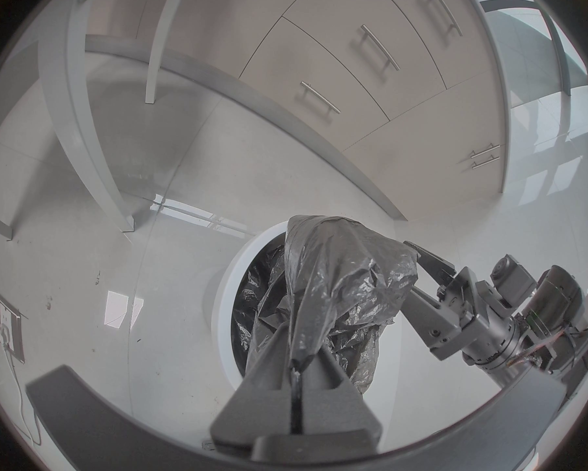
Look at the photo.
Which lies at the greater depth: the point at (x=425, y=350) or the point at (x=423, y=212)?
the point at (x=423, y=212)
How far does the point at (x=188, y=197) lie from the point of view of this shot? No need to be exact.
341 mm
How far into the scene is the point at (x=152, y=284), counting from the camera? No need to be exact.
255 mm
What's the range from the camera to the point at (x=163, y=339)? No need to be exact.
238 mm
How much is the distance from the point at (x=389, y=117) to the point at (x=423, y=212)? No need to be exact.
745 mm
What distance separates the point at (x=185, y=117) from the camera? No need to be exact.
367 mm
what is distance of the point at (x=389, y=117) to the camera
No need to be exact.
442 mm
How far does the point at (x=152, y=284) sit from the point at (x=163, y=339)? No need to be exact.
109 mm
